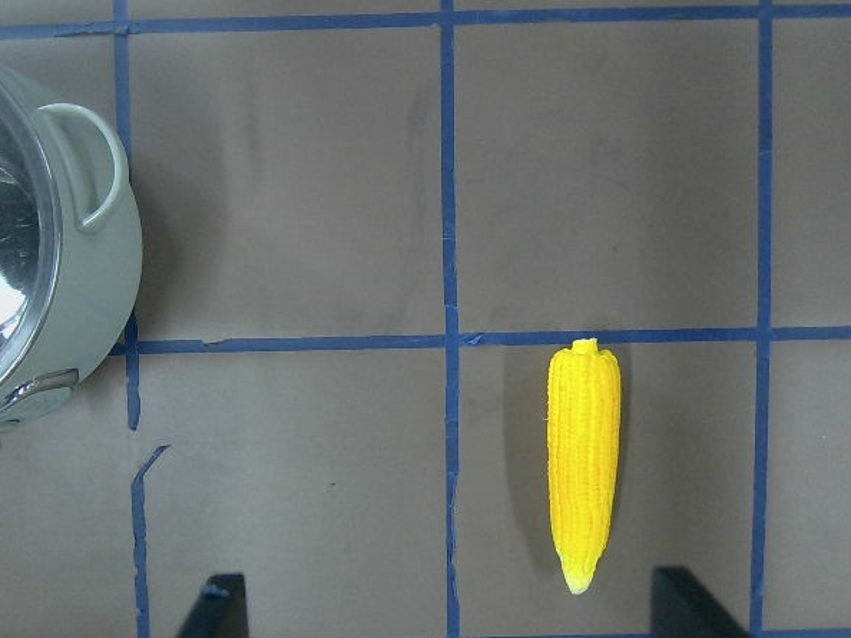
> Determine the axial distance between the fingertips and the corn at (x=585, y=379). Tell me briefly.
Approx. 304 millimeters.
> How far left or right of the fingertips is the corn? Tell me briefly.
Looks like 117 millimeters to the right.
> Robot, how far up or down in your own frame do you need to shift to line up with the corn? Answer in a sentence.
Jog 3 millimeters up.
